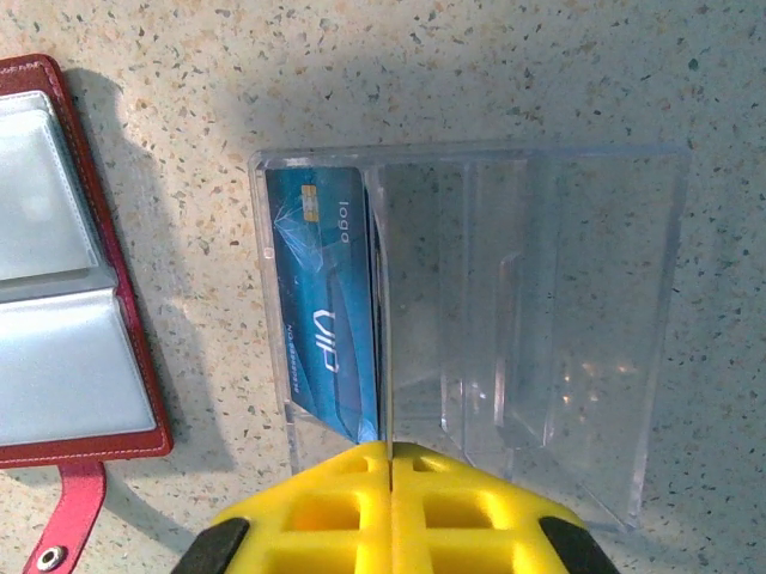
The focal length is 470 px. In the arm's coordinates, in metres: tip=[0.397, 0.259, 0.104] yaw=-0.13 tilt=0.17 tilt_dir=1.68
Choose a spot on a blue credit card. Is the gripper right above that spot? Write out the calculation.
Blue credit card: at (323, 299)
Where the gripper would land: (399, 313)
Gap right in the image ≈ -0.023 m
Gap up in the image ≈ 0.015 m
Image right, in the arm's axes = (cos(yaw), sin(yaw)) = (cos(-0.13), sin(-0.13)) = (0.992, -0.130)
Image up, in the arm's axes = (-sin(yaw), cos(yaw)) = (0.130, 0.992)
Move = gap right × image right + gap up × image up = -0.023 × (0.992, -0.130) + 0.015 × (0.130, 0.992) = (-0.021, 0.018) m
Goal = tip + move = (0.397, 0.259) + (-0.021, 0.018) = (0.376, 0.277) m
Distance to move = √((-0.021)² + 0.018²) = 0.028 m
Lined up (within 0.02 m)? 0.028 ≥ 0.02, so no
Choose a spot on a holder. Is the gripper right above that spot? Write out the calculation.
Holder: at (60, 347)
Where the gripper would land: (399, 313)
Gap right in the image ≈ -0.135 m
Gap up in the image ≈ -0.014 m
Image right, in the arm's axes = (cos(yaw), sin(yaw)) = (cos(-0.13), sin(-0.13)) = (0.992, -0.130)
Image up, in the arm's axes = (-sin(yaw), cos(yaw)) = (0.130, 0.992)
Move = gap right × image right + gap up × image up = -0.135 × (0.992, -0.130) + (-0.014) × (0.130, 0.992) = (-0.136, 0.004) m
Goal = tip + move = (0.397, 0.259) + (-0.136, 0.004) = (0.261, 0.263) m
Distance to move = √((-0.136)² + 0.004²) = 0.136 m
Lined up (within 0.02 m)? 0.136 ≥ 0.02, so no
